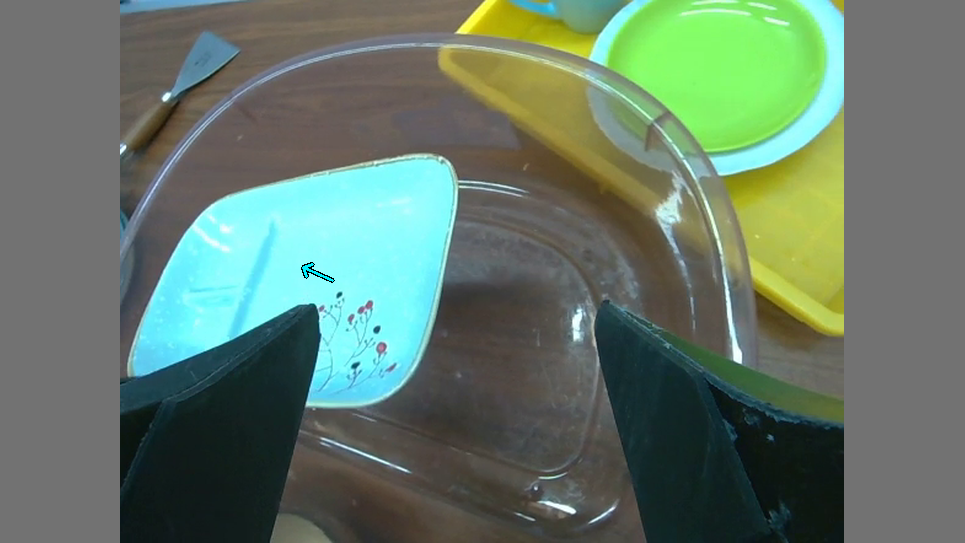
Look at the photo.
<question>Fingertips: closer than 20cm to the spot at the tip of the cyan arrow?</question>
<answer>yes</answer>
